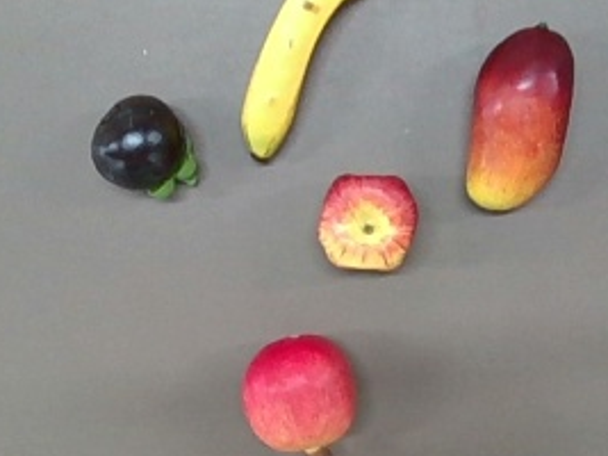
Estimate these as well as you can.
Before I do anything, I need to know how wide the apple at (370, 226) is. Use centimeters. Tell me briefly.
The physical width of the apple at (370, 226) comes out to 6.1 cm.
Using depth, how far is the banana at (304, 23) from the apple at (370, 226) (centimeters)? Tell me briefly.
The 3D distance between the banana at (304, 23) and the apple at (370, 226) comes to 13.7 cm.
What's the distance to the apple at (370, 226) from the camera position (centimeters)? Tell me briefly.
The camera is separated from the apple at (370, 226) by 56.3 cm.
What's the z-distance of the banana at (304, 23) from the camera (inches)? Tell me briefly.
The banana at (304, 23) has a depth from the camera of 22.3 in.
